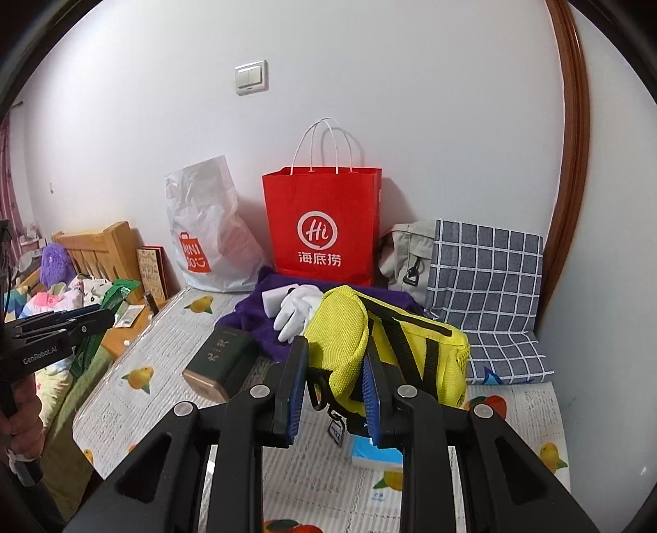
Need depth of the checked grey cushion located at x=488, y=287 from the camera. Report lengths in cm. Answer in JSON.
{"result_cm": 42.7}
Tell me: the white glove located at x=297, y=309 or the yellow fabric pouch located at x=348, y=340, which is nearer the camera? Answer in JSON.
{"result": "yellow fabric pouch"}
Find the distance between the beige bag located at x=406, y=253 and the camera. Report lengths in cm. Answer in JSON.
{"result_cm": 51.1}
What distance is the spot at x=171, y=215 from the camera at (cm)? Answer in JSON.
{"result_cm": 46.6}
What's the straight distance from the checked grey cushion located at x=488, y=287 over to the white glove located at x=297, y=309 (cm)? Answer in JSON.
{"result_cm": 36.8}
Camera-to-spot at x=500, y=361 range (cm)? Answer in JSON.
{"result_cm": 36.7}
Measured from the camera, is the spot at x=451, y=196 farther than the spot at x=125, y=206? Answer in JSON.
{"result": false}
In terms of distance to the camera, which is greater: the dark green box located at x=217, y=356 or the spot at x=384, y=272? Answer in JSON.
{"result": "spot at x=384, y=272"}
